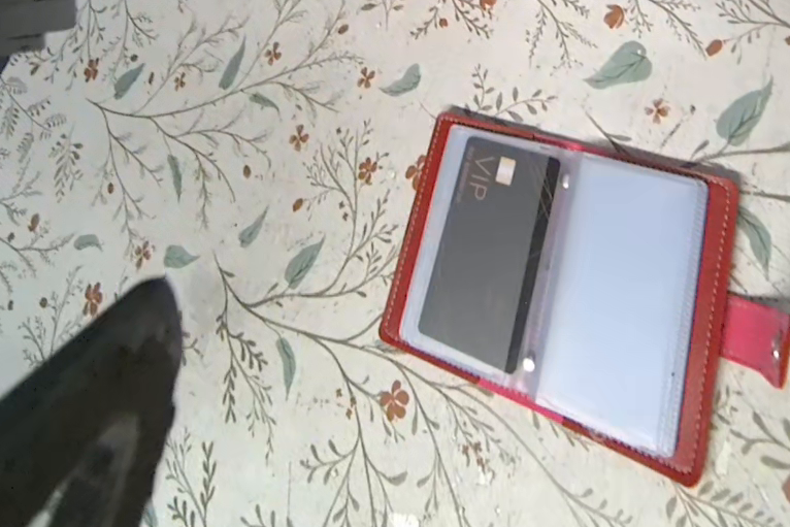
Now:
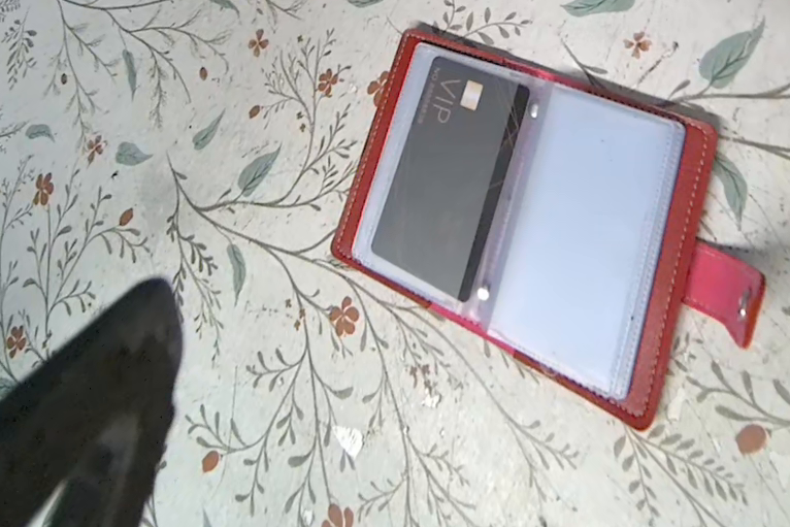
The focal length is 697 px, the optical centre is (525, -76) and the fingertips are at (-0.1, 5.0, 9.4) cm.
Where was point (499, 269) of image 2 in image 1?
[543, 339]
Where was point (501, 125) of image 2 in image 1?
[535, 197]
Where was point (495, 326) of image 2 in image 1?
[542, 395]
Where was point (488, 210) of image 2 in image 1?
[528, 281]
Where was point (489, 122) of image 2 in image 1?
[523, 195]
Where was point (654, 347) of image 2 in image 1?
[696, 402]
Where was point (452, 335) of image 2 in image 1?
[501, 410]
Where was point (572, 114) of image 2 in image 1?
[602, 181]
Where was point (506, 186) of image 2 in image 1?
[544, 256]
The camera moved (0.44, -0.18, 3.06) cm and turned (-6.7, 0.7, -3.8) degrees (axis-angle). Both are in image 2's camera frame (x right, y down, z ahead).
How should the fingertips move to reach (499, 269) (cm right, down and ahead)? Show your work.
Same point in image 1: (543, 339)
Lens distortion: small, but non-square pixels can throw off triangulation
Depth by eye ≈ 28.1 cm
Right of the camera ≈ -1.0 cm
Down from the camera ≈ 13.1 cm
From the fingertips = (right, down, depth) - fingertips = (-1.0, 13.1, 28.1) - (-0.1, 5.0, 9.4) = (-0.9, 8.1, 18.7) cm
Between the fingers? no
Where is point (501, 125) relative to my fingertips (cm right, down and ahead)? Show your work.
Same point in image 1: (535, 197)
Lens distortion: small, but non-square pixels can throw off triangulation
Depth by eye ≈ 30.5 cm
Right of the camera ≈ -1.0 cm
Down from the camera ≈ 8.2 cm
From the fingertips = (right, down, depth) - fingertips = (-1.0, 8.2, 30.5) - (-0.1, 5.0, 9.4) = (-0.9, 3.2, 21.1) cm
Between the fingers? no
